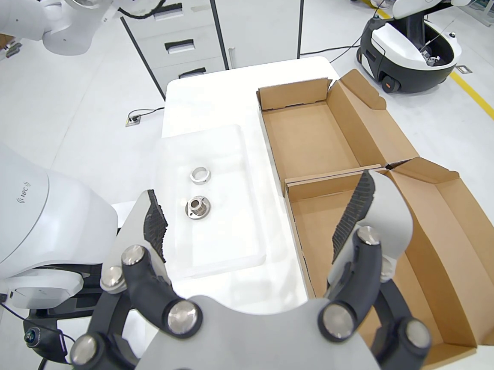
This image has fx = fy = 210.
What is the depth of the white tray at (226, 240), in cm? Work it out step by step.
Actual size ≈ 31.5 cm
Edges: (191, 133), (219, 273)
Apparent size = sqrt((219 - 191)^2 + (273 - 133)^2) = 143 px
Depth = focal length * actual size / apparent size = 210 * 31.5 / 143 = 46.3 cm
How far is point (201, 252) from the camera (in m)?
0.42
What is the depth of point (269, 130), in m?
0.58
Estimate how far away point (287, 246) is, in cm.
41.3
